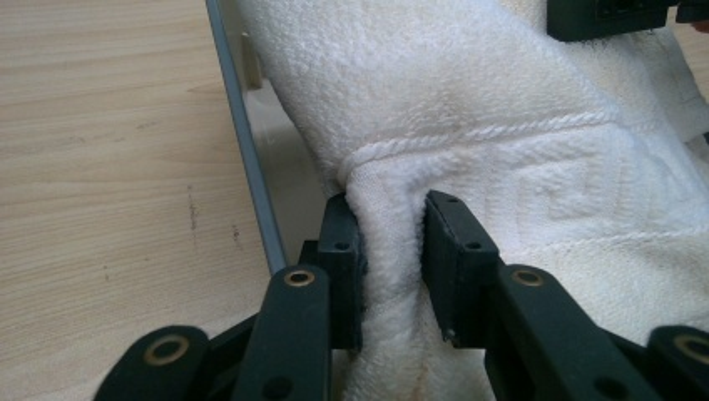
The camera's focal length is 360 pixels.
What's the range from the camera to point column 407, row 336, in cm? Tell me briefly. Maybe 8.8 centimeters.
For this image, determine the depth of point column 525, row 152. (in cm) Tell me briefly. 11.9 centimeters.
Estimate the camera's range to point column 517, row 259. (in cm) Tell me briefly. It's about 11.3 centimeters away.
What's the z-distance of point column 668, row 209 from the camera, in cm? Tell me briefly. Roughly 12.5 centimeters from the viewpoint.
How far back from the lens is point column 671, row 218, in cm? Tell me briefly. Depth: 12.4 centimeters.
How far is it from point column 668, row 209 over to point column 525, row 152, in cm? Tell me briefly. I'd say 5.6 centimeters.
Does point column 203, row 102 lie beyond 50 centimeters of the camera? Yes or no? no
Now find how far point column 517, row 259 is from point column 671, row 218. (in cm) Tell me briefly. Straight line: 6.1 centimeters.
